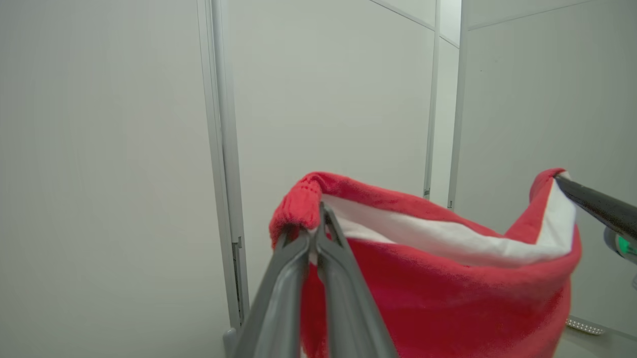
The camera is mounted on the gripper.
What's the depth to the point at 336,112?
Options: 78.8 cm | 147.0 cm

78.8 cm

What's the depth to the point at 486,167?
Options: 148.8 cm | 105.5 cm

105.5 cm

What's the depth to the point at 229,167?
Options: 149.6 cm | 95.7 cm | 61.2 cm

61.2 cm

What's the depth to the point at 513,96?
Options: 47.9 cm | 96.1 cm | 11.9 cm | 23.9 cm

96.1 cm

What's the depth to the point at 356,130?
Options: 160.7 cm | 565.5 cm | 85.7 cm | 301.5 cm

85.7 cm

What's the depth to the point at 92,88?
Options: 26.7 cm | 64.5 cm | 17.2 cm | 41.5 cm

41.5 cm

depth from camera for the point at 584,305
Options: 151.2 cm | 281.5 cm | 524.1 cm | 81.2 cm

81.2 cm

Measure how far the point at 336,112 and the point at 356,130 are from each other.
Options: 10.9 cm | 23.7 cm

10.9 cm

